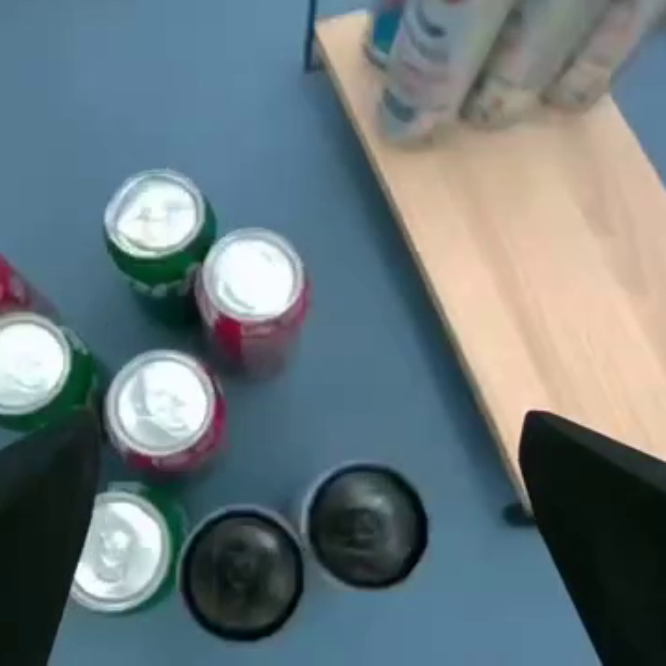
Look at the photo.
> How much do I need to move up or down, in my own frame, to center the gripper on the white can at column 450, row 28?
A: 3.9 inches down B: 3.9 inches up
B: 3.9 inches up
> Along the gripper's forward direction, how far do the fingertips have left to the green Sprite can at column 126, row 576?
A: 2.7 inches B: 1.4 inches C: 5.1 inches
C: 5.1 inches
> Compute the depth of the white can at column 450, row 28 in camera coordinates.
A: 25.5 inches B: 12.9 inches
B: 12.9 inches
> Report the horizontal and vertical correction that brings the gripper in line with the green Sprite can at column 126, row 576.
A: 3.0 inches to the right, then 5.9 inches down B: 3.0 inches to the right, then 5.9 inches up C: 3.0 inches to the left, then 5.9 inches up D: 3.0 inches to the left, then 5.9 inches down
D: 3.0 inches to the left, then 5.9 inches down
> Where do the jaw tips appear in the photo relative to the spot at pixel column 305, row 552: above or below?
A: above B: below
A: above
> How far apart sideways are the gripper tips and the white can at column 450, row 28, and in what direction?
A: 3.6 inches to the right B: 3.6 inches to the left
A: 3.6 inches to the right
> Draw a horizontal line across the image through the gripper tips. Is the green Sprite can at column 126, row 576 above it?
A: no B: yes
A: no
